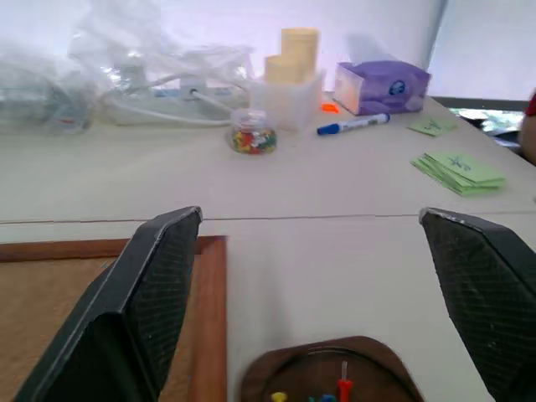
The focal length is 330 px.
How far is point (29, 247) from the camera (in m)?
0.246
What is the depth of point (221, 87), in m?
0.470
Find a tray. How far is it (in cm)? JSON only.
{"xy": [260, 381], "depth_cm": 17.0}
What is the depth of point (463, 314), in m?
0.079
